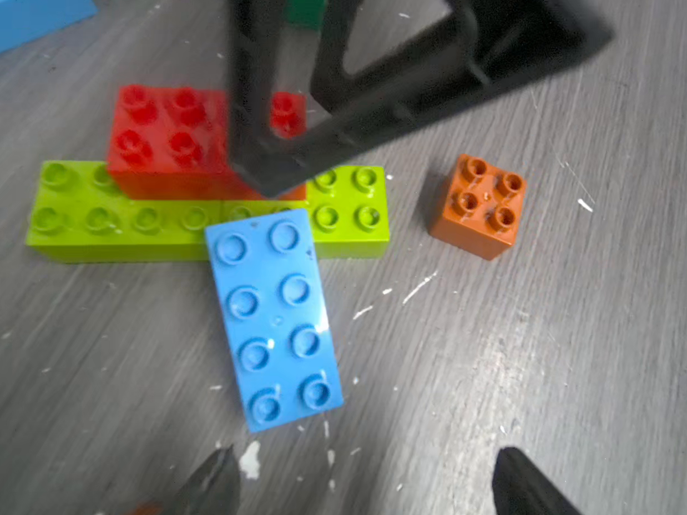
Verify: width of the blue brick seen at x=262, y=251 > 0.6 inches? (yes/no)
yes
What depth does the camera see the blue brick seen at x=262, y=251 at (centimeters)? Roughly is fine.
roughly 12 centimeters
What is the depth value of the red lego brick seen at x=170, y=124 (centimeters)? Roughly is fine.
roughly 12 centimeters
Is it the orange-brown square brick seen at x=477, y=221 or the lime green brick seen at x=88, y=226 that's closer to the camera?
the lime green brick
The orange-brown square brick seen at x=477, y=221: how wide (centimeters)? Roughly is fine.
roughly 3 centimeters
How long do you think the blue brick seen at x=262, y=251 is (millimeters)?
roughly 61 millimeters
